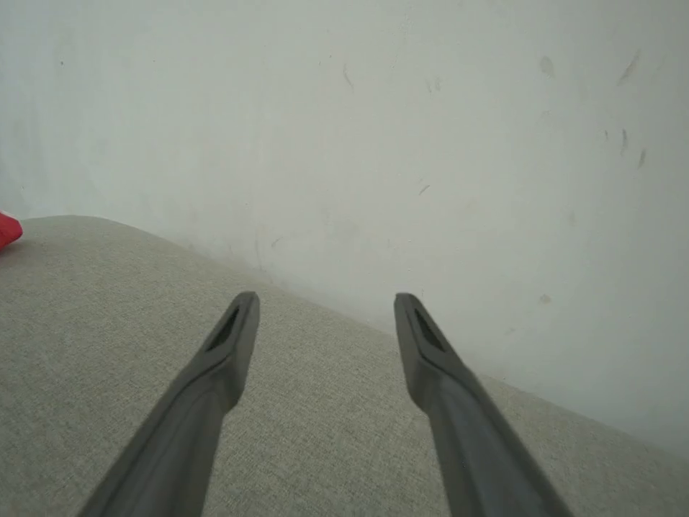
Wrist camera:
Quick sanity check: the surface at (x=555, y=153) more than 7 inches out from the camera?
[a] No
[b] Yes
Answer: b
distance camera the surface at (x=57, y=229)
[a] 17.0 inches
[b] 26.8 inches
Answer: a
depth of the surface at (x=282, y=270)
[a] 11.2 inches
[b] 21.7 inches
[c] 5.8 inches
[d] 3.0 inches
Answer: b
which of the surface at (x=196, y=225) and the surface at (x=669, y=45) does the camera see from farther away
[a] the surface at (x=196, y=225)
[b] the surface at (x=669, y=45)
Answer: a
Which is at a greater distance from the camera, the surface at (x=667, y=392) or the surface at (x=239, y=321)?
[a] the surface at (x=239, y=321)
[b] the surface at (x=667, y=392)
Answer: b
